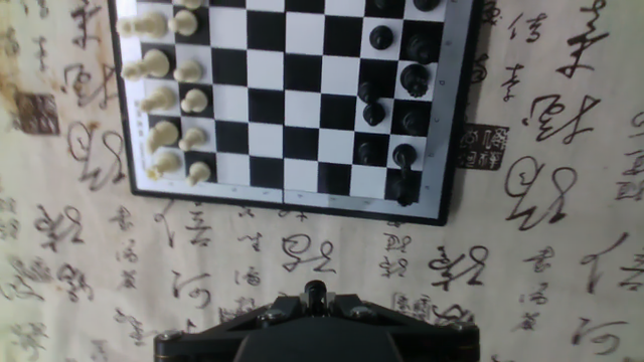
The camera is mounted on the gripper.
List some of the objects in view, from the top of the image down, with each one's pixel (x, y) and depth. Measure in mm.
1. white chess piece: [184, 22], 264 mm
2. white chess piece: [152, 24], 265 mm
3. black chess piece: [380, 38], 253 mm
4. black chess piece: [421, 48], 245 mm
5. white chess piece: [154, 62], 272 mm
6. white chess piece: [188, 70], 273 mm
7. black chess piece: [415, 78], 238 mm
8. black chess piece: [368, 93], 263 mm
9. white chess piece: [163, 98], 283 mm
10. white chess piece: [195, 101], 279 mm
11. black and white chessboard: [309, 109], 282 mm
12. black chess piece: [374, 114], 266 mm
13. black chess piece: [416, 123], 259 mm
14. white chess piece: [164, 133], 289 mm
15. white chess piece: [194, 137], 290 mm
16. black chess piece: [367, 152], 273 mm
17. white chess piece: [166, 162], 299 mm
18. white chess piece: [198, 172], 300 mm

